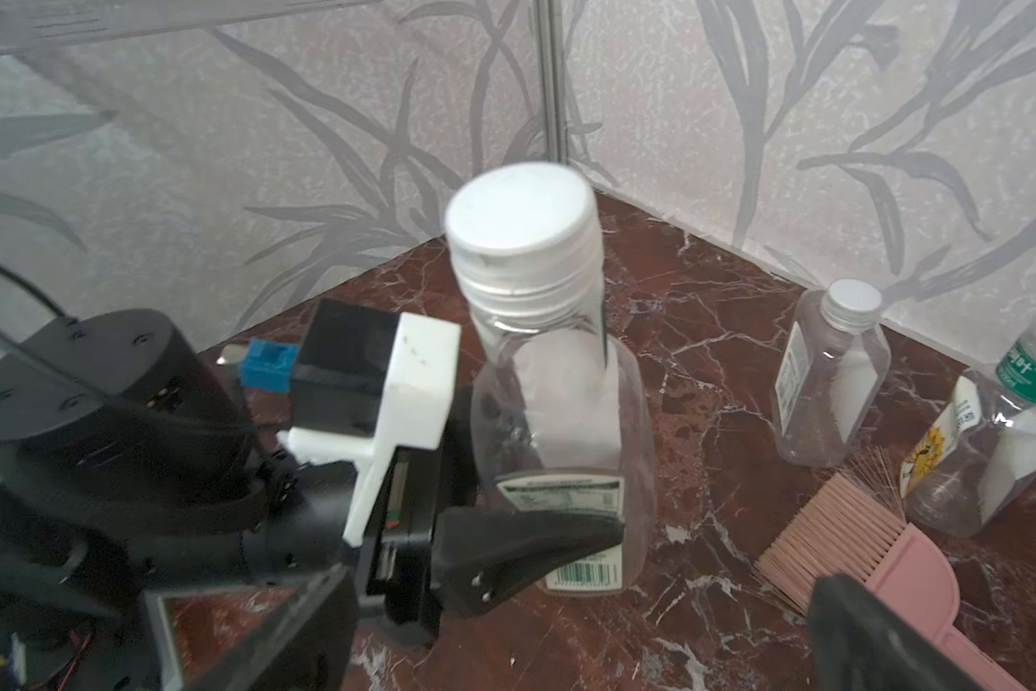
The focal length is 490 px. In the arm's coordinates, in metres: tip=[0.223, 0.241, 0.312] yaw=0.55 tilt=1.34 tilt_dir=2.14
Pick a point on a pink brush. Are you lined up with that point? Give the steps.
Pink brush: at (846, 535)
Going straight down, the gripper lands: below the picture
Error right in the picture: about 0.201 m
Error up in the picture: about 0.164 m
Picture right, in the arm's axes = (cos(yaw), sin(yaw)) = (cos(0.55), sin(0.55)) = (0.853, 0.523)
Picture up, in the arm's axes = (-sin(yaw), cos(yaw)) = (-0.523, 0.853)
Move = error right * picture right + error up * picture up = 0.201 * (0.853, 0.523) + 0.164 * (-0.523, 0.853) = (0.086, 0.245) m
Goal = tip + move = (0.223, 0.241) + (0.086, 0.245) = (0.309, 0.486) m
Distance to move = sqrt(0.086^2 + 0.245^2) = 0.260 m
Lined up (within 0.02 m)? 0.260 >= 0.02, so no
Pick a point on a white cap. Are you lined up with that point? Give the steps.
White cap: at (850, 306)
Going straight down, the gripper lands: below the picture
Error right in the picture: about 0.195 m
Error up in the picture: about 0.251 m
Picture right, in the arm's axes = (cos(yaw), sin(yaw)) = (cos(0.55), sin(0.55)) = (0.853, 0.523)
Picture up, in the arm's axes = (-sin(yaw), cos(yaw)) = (-0.523, 0.853)
Move = error right * picture right + error up * picture up = 0.195 * (0.853, 0.523) + 0.251 * (-0.523, 0.853) = (0.035, 0.316) m
Goal = tip + move = (0.223, 0.241) + (0.035, 0.316) = (0.258, 0.557) m
Distance to move = sqrt(0.035^2 + 0.316^2) = 0.318 m
Lined up (within 0.02 m)? 0.318 >= 0.02, so no
